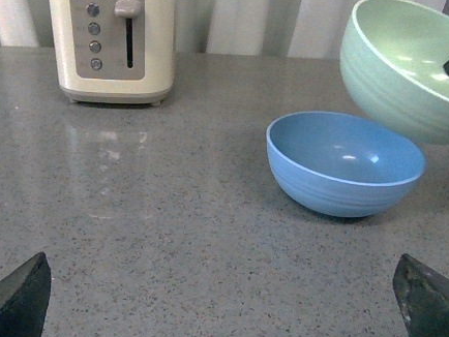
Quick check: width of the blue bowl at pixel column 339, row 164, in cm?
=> Roughly 12.6 cm.
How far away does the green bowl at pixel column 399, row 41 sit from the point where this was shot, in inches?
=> About 14.1 in.
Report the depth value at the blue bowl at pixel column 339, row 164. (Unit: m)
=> Approximately 0.410 m.
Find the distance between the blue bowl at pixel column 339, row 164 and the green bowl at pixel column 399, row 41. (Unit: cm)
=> Around 12.2 cm.
